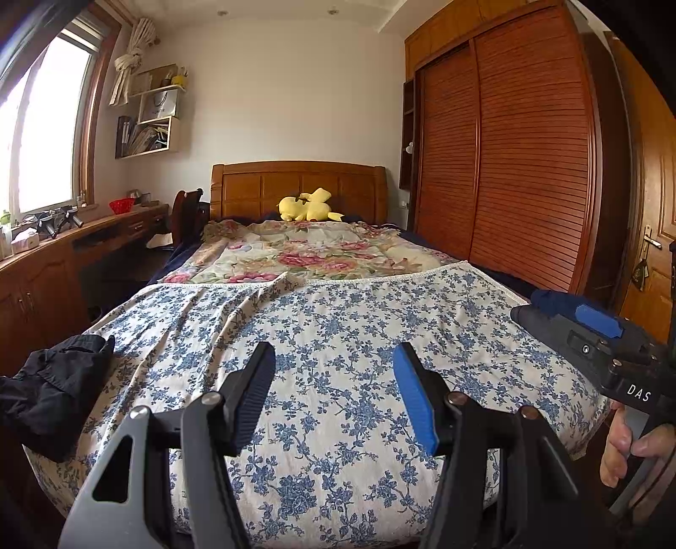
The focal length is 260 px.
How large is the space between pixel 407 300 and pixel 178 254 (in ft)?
3.793

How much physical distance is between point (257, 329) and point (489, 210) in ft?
3.841

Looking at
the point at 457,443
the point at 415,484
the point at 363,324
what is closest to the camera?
the point at 457,443

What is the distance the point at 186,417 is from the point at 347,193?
214.7 centimetres

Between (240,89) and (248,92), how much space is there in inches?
3.12

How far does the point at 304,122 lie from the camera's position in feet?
6.122

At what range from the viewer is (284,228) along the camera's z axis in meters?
1.711

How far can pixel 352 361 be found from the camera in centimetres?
54.1

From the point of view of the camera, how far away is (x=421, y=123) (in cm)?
161.9

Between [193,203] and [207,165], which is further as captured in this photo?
[207,165]

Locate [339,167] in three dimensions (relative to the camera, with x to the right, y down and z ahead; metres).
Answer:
(0.025, -0.954, 2.023)

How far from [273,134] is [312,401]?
6.811 ft

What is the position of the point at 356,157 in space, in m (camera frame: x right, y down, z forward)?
(0.180, -1.074, 2.067)

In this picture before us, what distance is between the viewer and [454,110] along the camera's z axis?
3.997 feet

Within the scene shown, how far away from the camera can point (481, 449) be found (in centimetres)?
5.8

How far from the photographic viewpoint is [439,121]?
1413 mm

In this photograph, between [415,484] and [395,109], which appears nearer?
[415,484]

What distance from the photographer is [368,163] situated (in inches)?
82.98

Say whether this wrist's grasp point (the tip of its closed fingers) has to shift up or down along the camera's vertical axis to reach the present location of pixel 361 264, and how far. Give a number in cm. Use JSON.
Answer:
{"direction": "up", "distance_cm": 10.8}

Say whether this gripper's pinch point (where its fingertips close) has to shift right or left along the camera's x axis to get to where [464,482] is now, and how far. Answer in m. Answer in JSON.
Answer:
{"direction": "right", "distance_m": 0.035}

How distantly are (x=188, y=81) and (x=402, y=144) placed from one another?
2.047 m

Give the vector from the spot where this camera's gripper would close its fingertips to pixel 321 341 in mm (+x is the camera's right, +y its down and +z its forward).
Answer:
(-34, 111, 483)

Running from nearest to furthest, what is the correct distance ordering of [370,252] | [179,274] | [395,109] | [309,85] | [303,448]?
[303,448], [179,274], [370,252], [309,85], [395,109]

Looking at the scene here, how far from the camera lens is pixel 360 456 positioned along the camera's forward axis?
302 mm

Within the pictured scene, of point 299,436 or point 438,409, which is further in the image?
point 299,436

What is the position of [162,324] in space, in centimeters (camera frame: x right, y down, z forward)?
(-48.3, 12.1, 59.5)

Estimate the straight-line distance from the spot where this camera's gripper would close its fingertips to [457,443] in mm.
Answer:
79
